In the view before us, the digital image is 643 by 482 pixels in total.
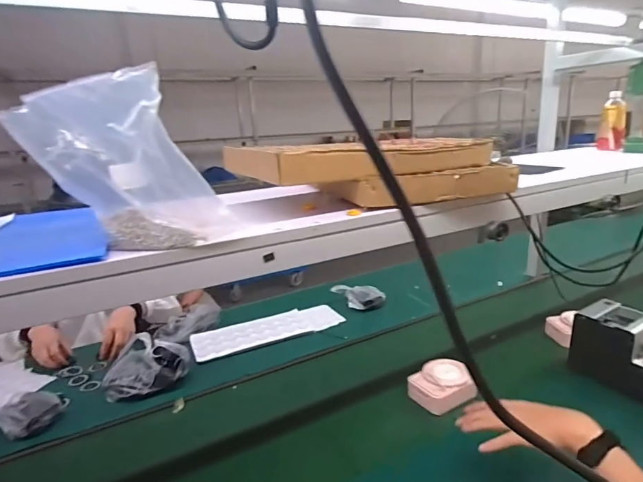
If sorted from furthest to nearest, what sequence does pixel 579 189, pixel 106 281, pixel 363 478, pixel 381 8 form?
pixel 381 8 → pixel 579 189 → pixel 363 478 → pixel 106 281

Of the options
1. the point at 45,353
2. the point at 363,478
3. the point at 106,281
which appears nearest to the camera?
the point at 106,281

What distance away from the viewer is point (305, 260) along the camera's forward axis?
600mm

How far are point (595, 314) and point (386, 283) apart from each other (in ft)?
2.069

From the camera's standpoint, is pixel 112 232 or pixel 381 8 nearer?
pixel 112 232

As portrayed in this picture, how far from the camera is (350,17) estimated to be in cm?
75.9

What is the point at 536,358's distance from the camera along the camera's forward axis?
1094 millimetres

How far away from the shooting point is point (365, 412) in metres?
0.884

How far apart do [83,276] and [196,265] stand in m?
0.119

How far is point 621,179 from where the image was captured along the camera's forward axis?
91.6 centimetres

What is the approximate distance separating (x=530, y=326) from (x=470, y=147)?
0.677 metres

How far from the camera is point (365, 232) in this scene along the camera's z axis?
0.635 meters

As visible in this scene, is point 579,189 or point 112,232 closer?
point 112,232

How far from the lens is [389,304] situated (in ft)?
4.393

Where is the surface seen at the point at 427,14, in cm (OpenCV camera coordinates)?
(33.5, -71.4, 130.2)

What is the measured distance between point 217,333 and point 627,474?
972 millimetres

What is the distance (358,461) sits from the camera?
758 millimetres

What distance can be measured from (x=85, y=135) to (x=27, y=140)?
6.0cm

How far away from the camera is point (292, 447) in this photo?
0.778 metres

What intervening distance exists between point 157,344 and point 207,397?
7.67 inches

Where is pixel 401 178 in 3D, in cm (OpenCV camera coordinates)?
(12.2, -9.4, 62.7)

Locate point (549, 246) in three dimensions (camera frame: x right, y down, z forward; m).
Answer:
(0.866, 0.020, 1.550)

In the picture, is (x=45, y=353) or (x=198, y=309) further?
(x=198, y=309)
